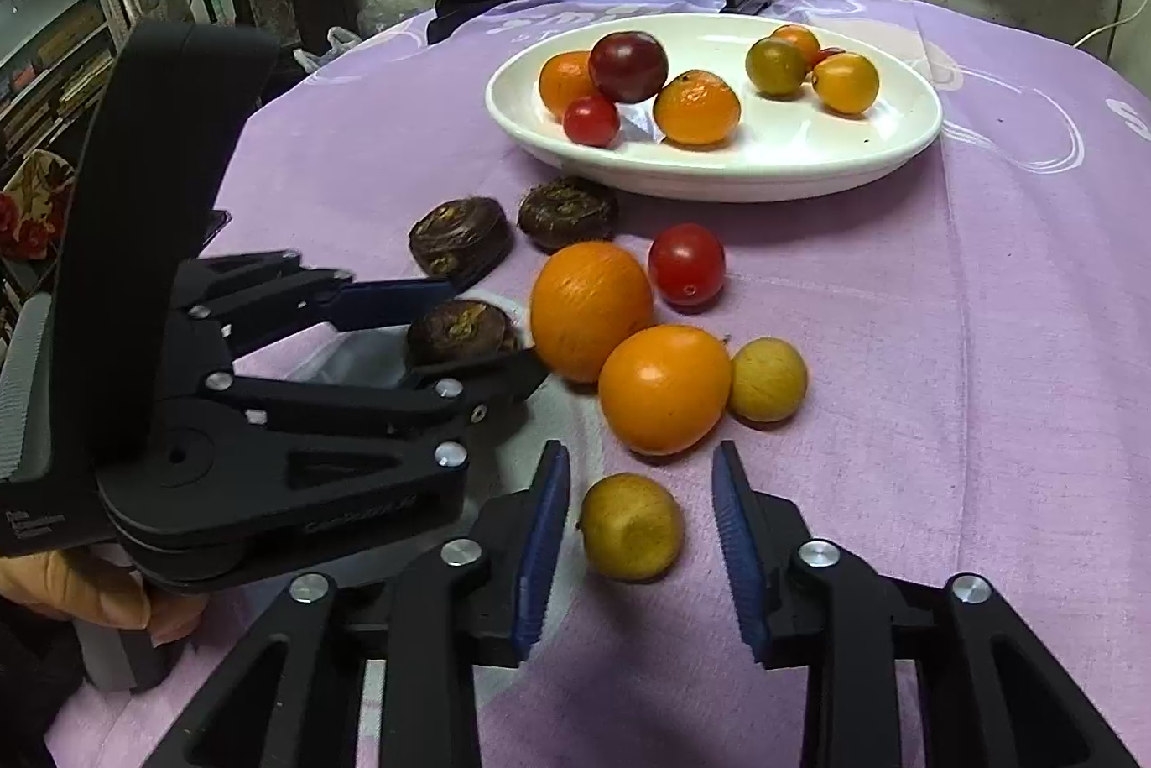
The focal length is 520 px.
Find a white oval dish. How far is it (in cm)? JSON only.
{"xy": [786, 148], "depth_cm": 24.6}
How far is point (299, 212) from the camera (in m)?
0.274
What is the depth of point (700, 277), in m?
0.179
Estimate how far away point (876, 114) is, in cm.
26.7
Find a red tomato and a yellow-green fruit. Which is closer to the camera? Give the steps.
Red tomato: pixel (683, 255), depth ≈ 18.0 cm
Yellow-green fruit: pixel (632, 528), depth ≈ 11.7 cm
Depths: 11.7 < 18.0
Closer to the camera: yellow-green fruit
